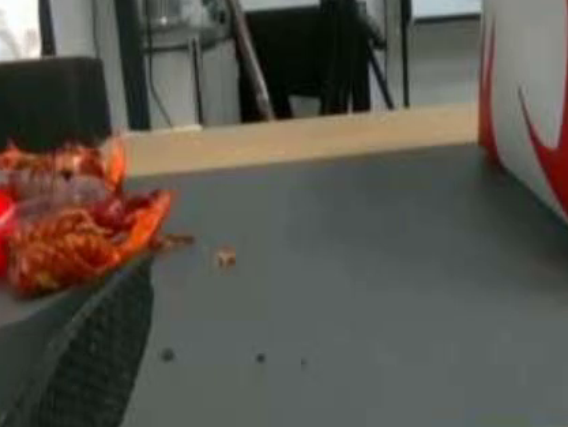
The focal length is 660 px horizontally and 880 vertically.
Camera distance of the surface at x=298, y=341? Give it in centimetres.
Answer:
The surface at x=298, y=341 lies at roughly 26.7 cm from the camera.
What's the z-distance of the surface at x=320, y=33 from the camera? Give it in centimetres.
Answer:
Seen from the camera, the surface at x=320, y=33 lies at a depth of 278.6 cm.
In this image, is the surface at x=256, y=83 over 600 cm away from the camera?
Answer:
No
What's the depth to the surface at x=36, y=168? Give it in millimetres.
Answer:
Seen from the camera, the surface at x=36, y=168 lies at a depth of 486 mm.
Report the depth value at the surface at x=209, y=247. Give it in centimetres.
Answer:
Measured from the camera, the surface at x=209, y=247 is 38.4 cm away.
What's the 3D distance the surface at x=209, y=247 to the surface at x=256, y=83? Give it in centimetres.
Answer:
Measured in 3D, the distance from the surface at x=209, y=247 to the surface at x=256, y=83 is 233.0 cm.
